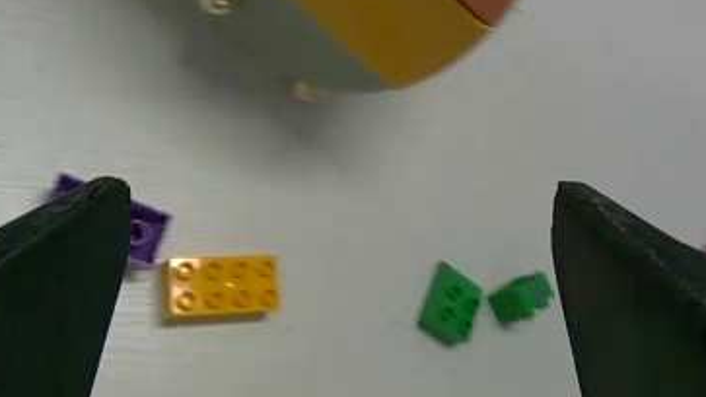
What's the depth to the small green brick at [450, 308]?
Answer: 49 centimetres.
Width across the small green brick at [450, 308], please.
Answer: 3 centimetres.
